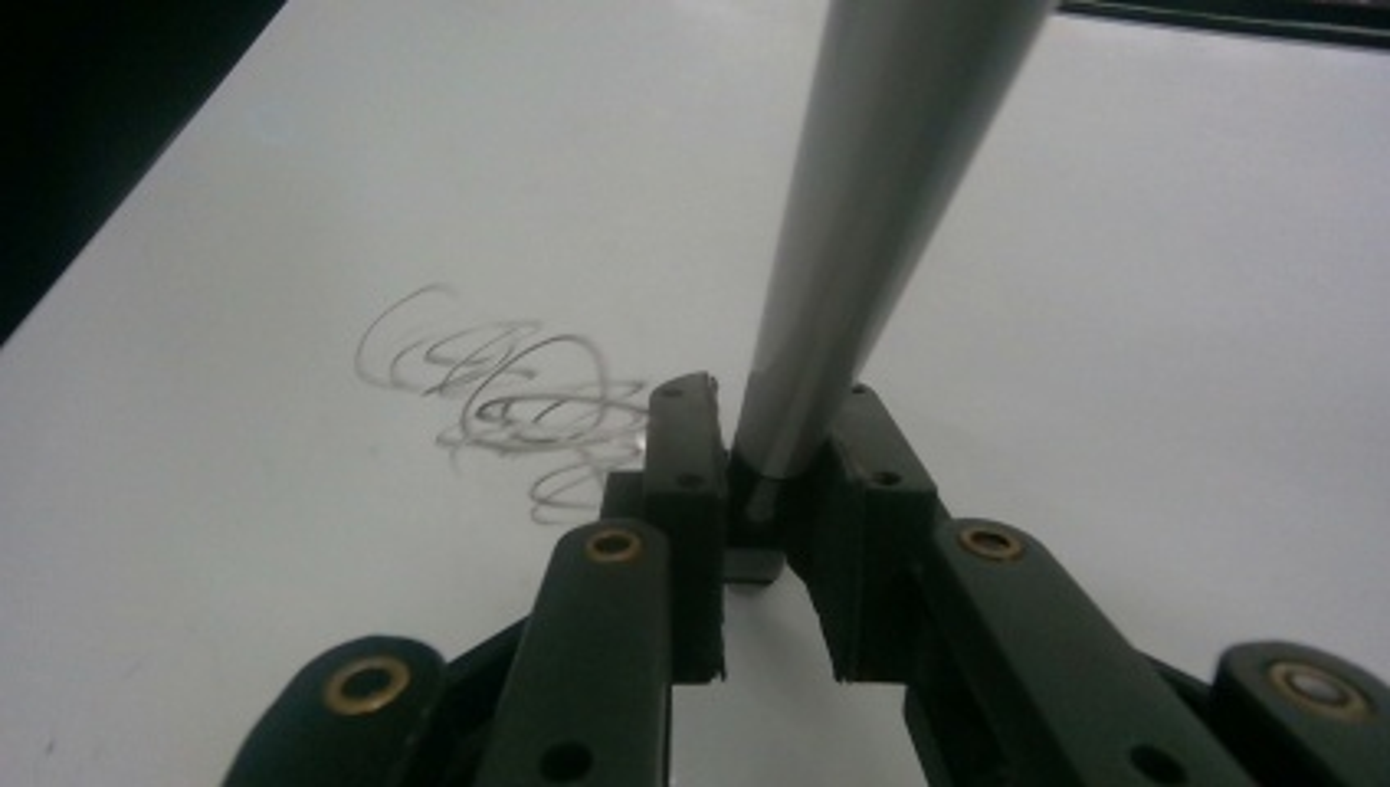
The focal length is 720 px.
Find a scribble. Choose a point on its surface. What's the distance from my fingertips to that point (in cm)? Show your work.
Where the fingertips would meet: pixel (750, 434), depth: about 11.2 cm
Scribble: pixel (542, 401), depth: about 15.1 cm
Ahead = object depth - fingertip depth = 15.1 - 11.2 = 3.9 cm
Right of the fingertips: about -4.1 cm
Down from the fingertips: about -0.5 cm
Total distance = sqrt(ahead^2 + right^2 + down^2) = sqrt(3.9^2 + (-4.1)^2 + (-0.5)^2) = 5.7 cm
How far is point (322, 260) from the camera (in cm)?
19.4
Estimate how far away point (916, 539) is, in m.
0.075
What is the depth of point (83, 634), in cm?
16.9
